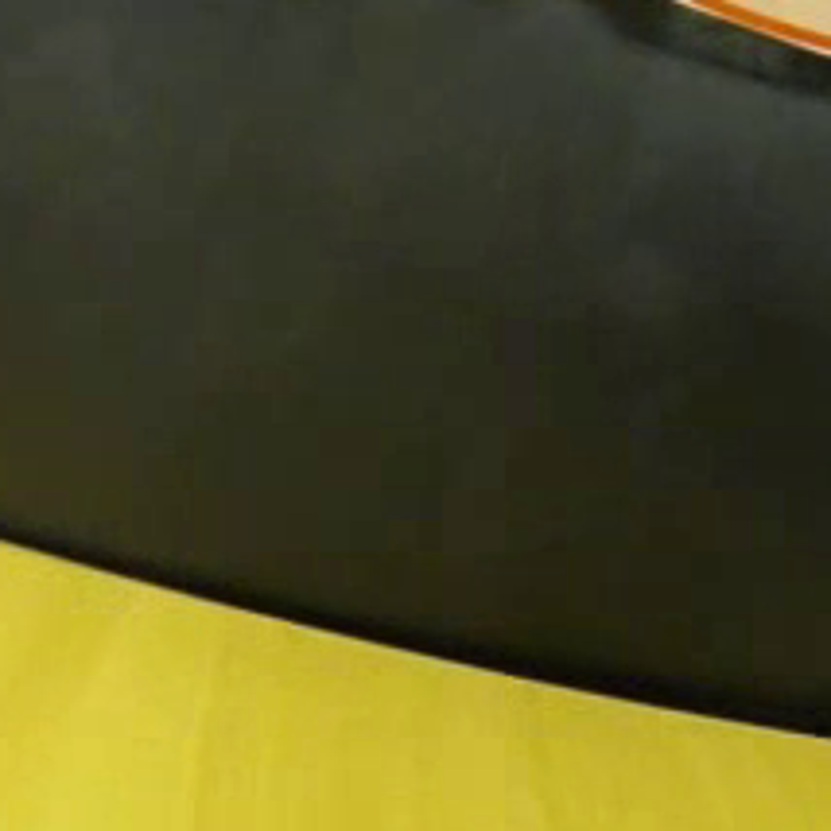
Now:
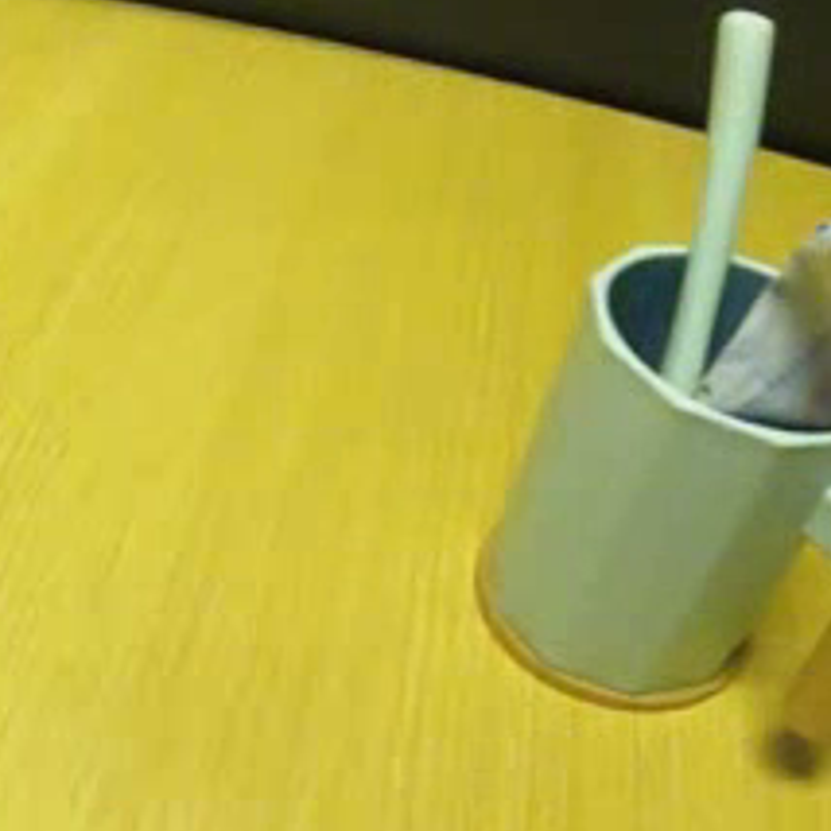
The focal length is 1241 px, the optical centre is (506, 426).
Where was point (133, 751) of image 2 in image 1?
out of view
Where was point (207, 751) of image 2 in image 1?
out of view
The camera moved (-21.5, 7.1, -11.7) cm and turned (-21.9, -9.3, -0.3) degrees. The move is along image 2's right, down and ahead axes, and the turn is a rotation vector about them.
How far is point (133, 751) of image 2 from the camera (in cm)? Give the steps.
Same point in image 1: out of view, so can't triangulate
Depth by eye ≈ 24.1 cm
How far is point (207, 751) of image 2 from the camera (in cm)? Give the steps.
Same point in image 1: out of view, so can't triangulate
Depth by eye ≈ 24.7 cm
